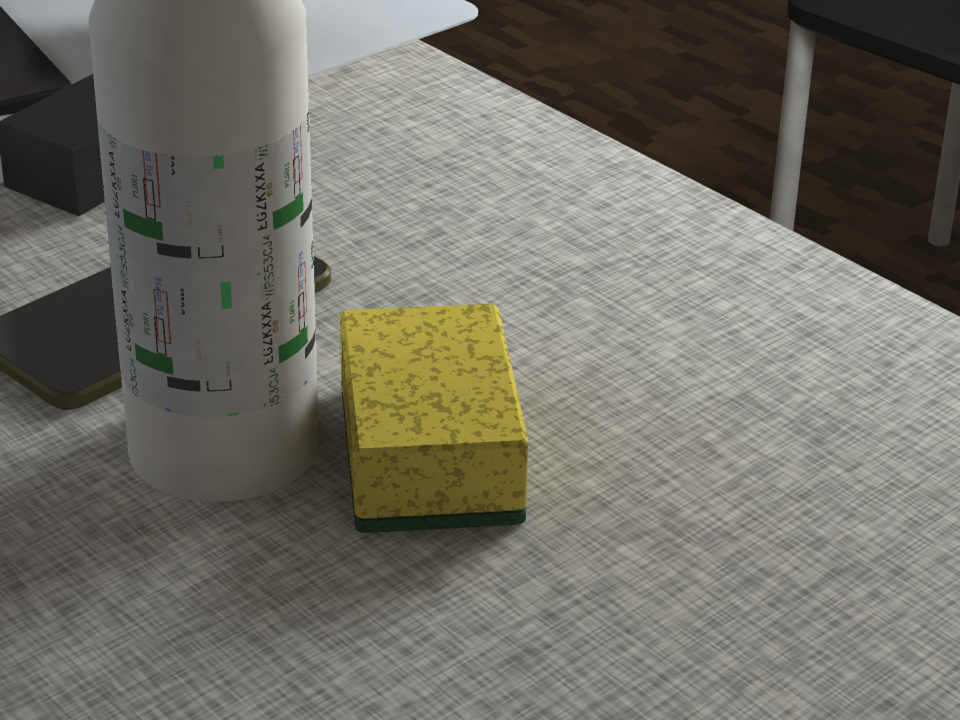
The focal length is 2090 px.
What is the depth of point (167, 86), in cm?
71.0
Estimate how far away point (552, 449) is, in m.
0.840
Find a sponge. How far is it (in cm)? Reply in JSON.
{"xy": [432, 419], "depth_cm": 78.8}
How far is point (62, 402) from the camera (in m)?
0.854
